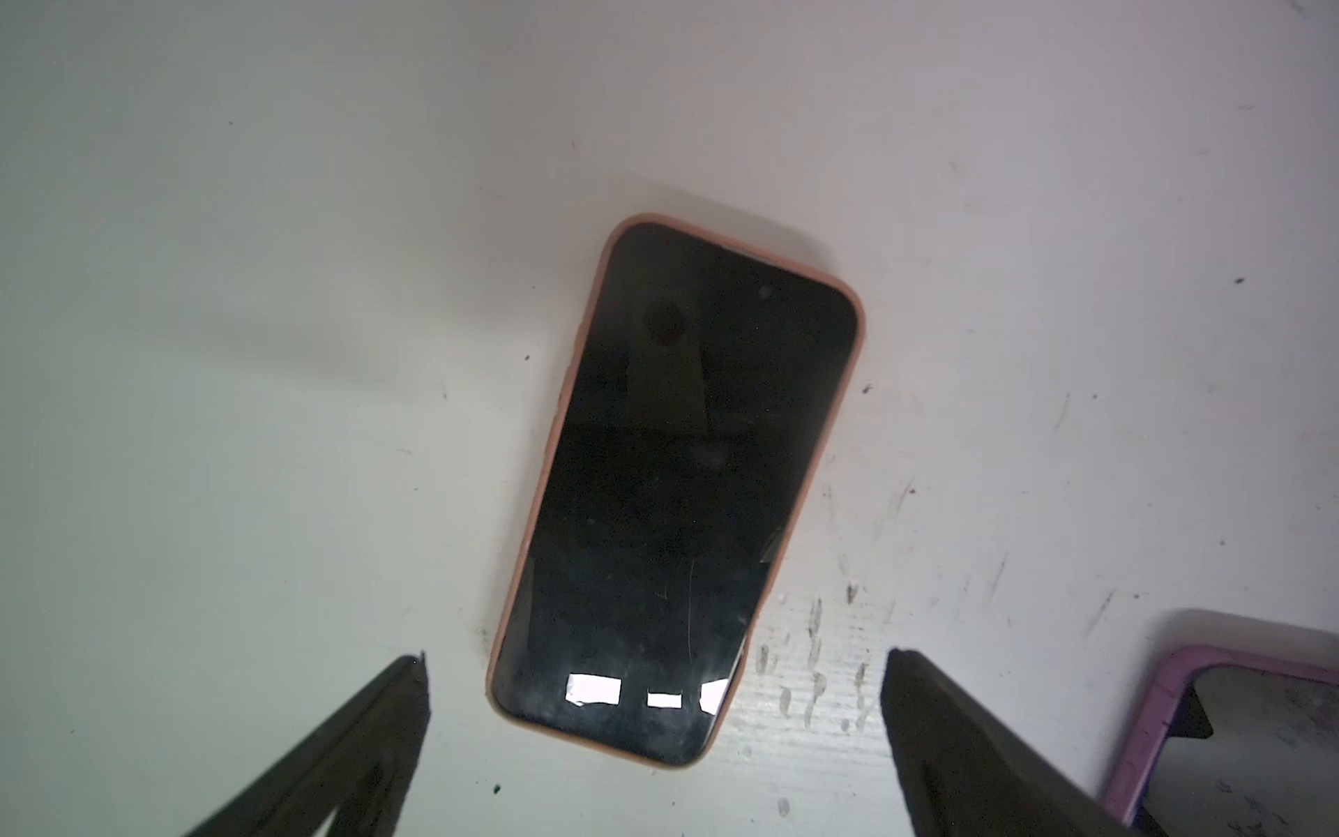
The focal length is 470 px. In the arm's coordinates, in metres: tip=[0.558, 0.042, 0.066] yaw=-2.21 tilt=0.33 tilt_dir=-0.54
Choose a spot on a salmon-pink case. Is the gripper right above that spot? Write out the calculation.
Salmon-pink case: at (524, 552)
Spot straight below the gripper: (661, 571)
Error right in the picture ≈ -0.042 m
Error up in the picture ≈ 0.006 m
Picture right, in the arm's axes = (cos(yaw), sin(yaw)) = (cos(-2.21), sin(-2.21)) = (-0.597, -0.803)
Picture up, in the arm's axes = (-sin(yaw), cos(yaw)) = (0.803, -0.597)
Move = error right × picture right + error up × picture up = -0.042 × (-0.597, -0.803) + 0.006 × (0.803, -0.597) = (0.030, 0.030) m
Goal = tip + move = (0.558, 0.042) + (0.030, 0.030) = (0.588, 0.072) m
Length of the move = √(0.030² + 0.030²) = 0.042 m
Lined up (within 0.02 m)? 0.042 ≥ 0.02, so no
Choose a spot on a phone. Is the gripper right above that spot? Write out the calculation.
Phone: at (681, 492)
Spot straight below the gripper: (661, 571)
Error right in the picture ≈ 0.005 m
Error up in the picture ≈ 0.023 m
Picture right, in the arm's axes = (cos(yaw), sin(yaw)) = (cos(-2.21), sin(-2.21)) = (-0.597, -0.803)
Picture up, in the arm's axes = (-sin(yaw), cos(yaw)) = (0.803, -0.597)
Move = error right × picture right + error up × picture up = 0.005 × (-0.597, -0.803) + 0.023 × (0.803, -0.597) = (0.015, -0.018) m
Goal = tip + move = (0.558, 0.042) + (0.015, -0.018) = (0.573, 0.024) m
Length of the move = √(0.015² + (-0.018)²) = 0.023 m
Lined up (within 0.02 m)? 0.023 ≥ 0.02, so no
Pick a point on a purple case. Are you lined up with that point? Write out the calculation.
Purple case: at (1160, 717)
Spot straight below the gripper: (661, 571)
Error right in the picture ≈ 0.157 m
Error up in the picture ≈ -0.047 m
Picture right, in the arm's axes = (cos(yaw), sin(yaw)) = (cos(-2.21), sin(-2.21)) = (-0.597, -0.803)
Picture up, in the arm's axes = (-sin(yaw), cos(yaw)) = (0.803, -0.597)
Move = error right × picture right + error up × picture up = 0.157 × (-0.597, -0.803) + (-0.047) × (0.803, -0.597) = (-0.131, -0.098) m
Goal = tip + move = (0.558, 0.042) + (-0.131, -0.098) = (0.427, -0.056) m
Length of the move = √((-0.131)² + (-0.098)²) = 0.164 m
Lined up (within 0.02 m)? 0.164 ≥ 0.02, so no
